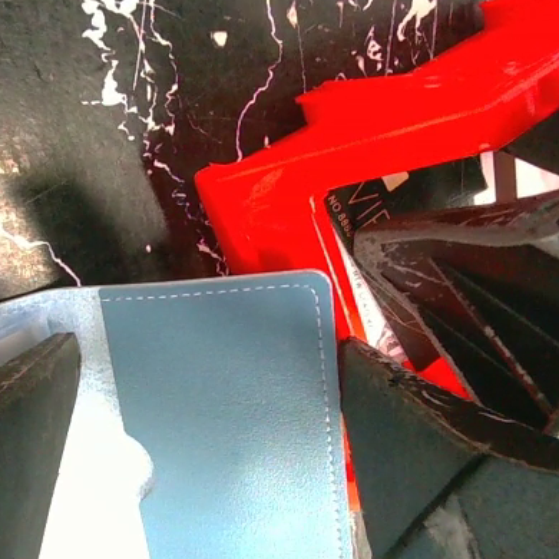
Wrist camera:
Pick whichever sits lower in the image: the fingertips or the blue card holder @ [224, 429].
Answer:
the blue card holder @ [224, 429]
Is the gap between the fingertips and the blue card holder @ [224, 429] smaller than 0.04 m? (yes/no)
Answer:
yes
